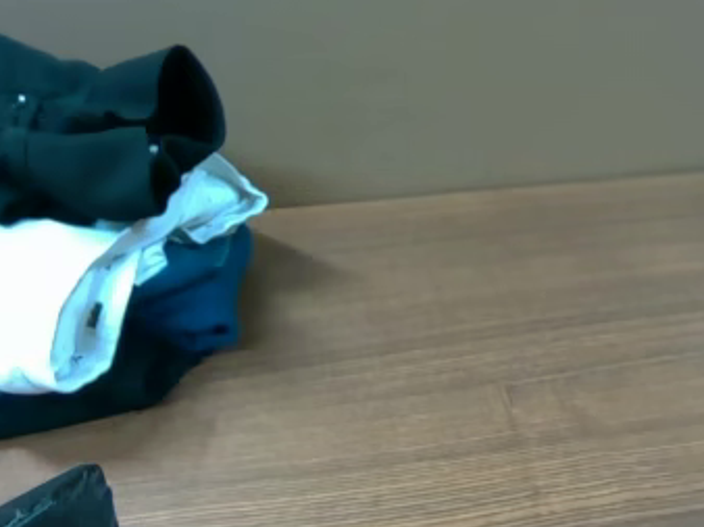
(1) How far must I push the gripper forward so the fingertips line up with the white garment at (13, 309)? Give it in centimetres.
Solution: Around 20.0 centimetres to go.
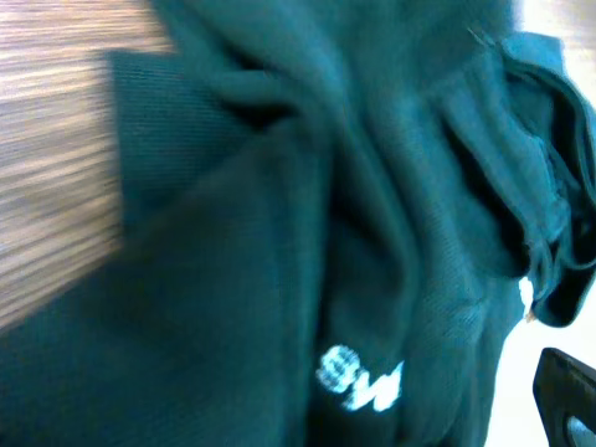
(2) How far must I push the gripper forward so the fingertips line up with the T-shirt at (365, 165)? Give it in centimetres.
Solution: Around 7.0 centimetres to go.
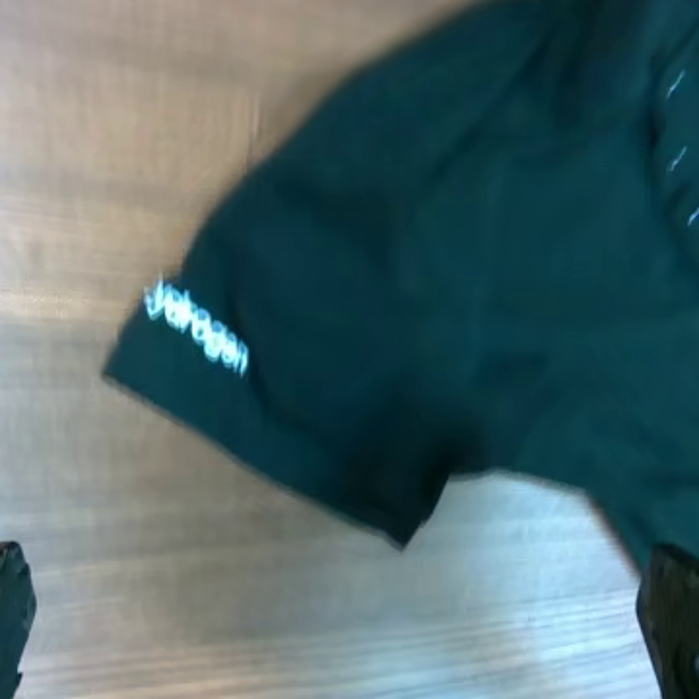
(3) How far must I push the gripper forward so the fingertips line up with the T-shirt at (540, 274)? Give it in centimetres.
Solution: Around 22.9 centimetres to go.
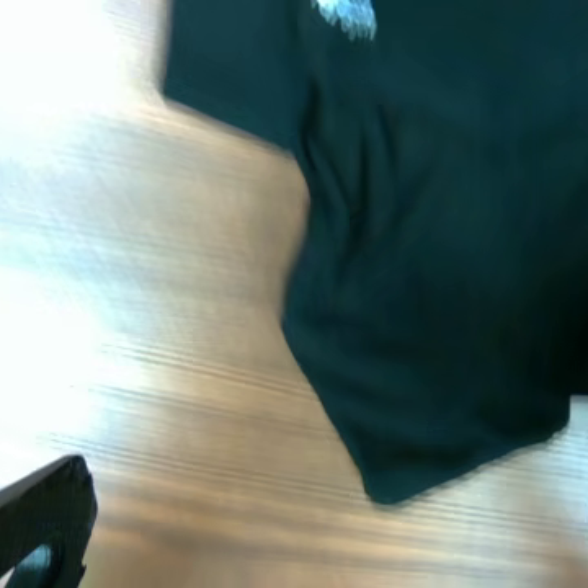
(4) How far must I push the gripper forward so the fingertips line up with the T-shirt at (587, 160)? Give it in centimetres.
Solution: Around 23.2 centimetres to go.
